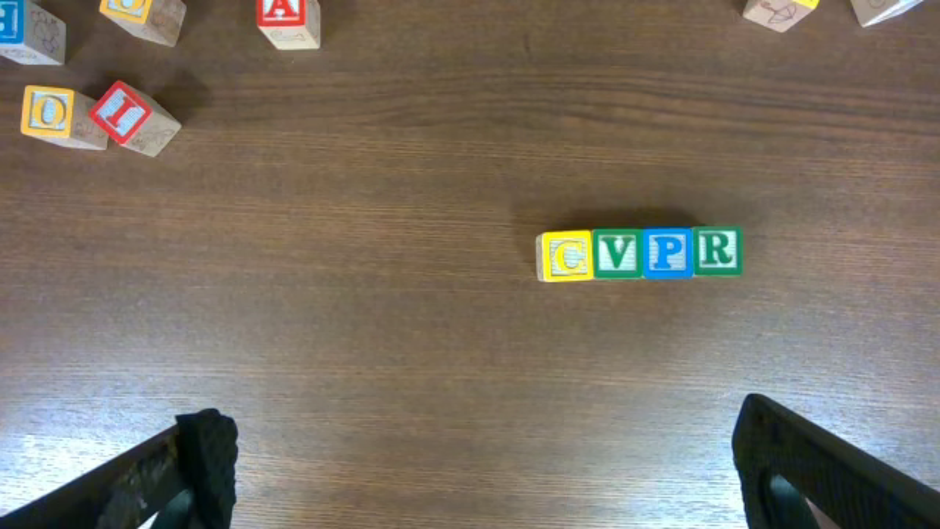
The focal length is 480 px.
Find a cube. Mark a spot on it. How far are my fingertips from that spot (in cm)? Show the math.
Where the fingertips would meet: at (466, 434), depth ≈ 9.5 cm
Cube: at (128, 115), depth ≈ 29.0 cm
Forward = object depth - fingertip depth = 29.0 - 9.5 = 19.5 cm
Right of the fingertips ≈ -20.9 cm
Down from the fingertips ≈ -12.6 cm
Distance = sqrt(forward^2 + right^2 + down^2) = sqrt(19.5^2 + (-20.9)^2 + (-12.6)^2) = 31.2 cm
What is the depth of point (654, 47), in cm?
31.9
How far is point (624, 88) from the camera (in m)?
0.319
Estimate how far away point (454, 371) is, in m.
0.317
